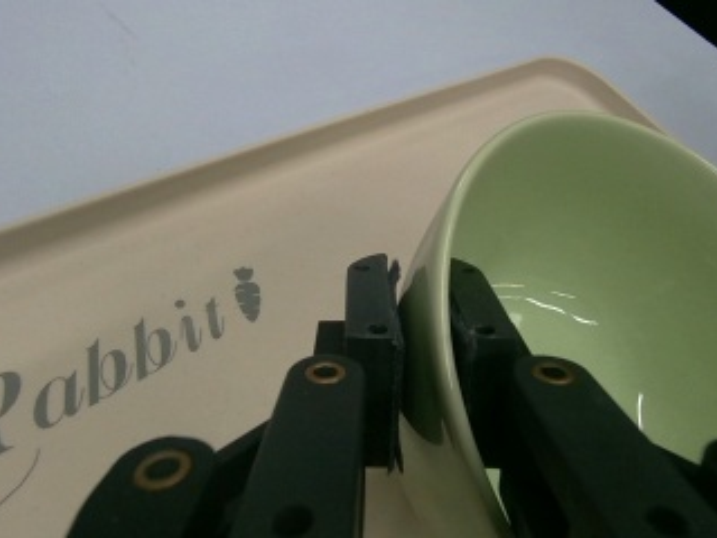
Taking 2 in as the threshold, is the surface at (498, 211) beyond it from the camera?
yes
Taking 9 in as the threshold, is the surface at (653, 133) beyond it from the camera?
no
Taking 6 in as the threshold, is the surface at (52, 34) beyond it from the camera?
yes
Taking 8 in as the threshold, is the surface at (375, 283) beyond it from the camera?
no
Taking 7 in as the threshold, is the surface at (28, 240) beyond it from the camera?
no
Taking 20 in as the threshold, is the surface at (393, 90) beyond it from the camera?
no
